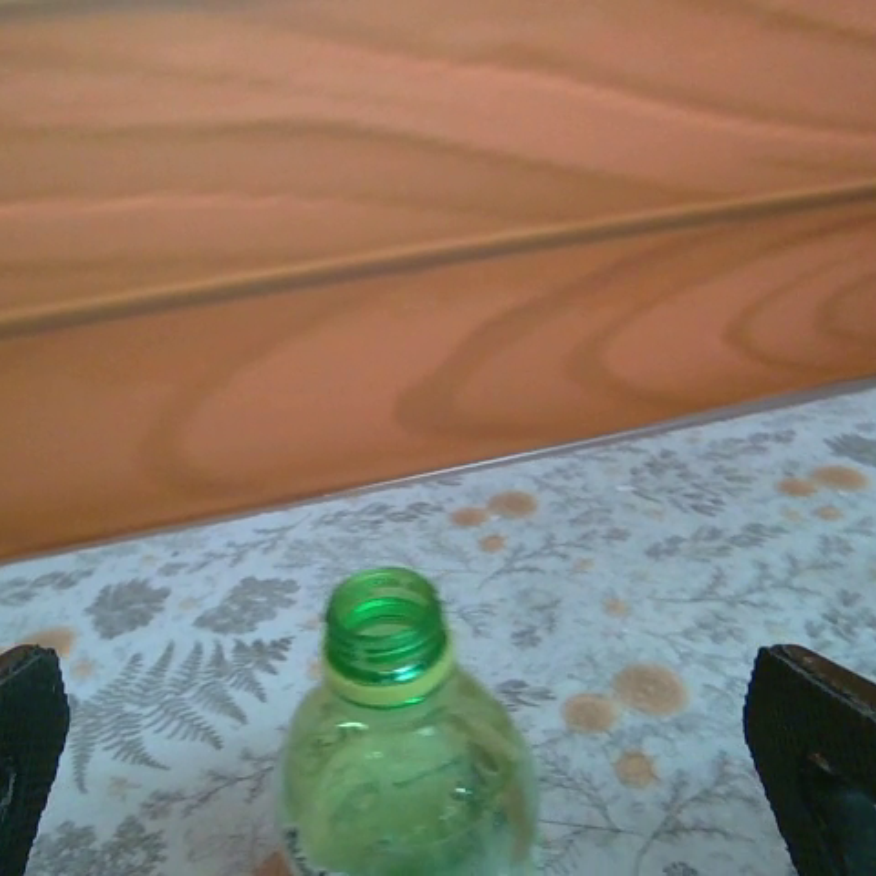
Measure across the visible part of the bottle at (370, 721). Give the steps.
Actual span ~ 5.5 cm
Edge pixels: (292, 721), (511, 721)
Span in pixels = 511 - 292 = 219 px
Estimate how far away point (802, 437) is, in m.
0.627
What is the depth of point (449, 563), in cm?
51.9
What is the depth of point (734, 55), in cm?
57.0
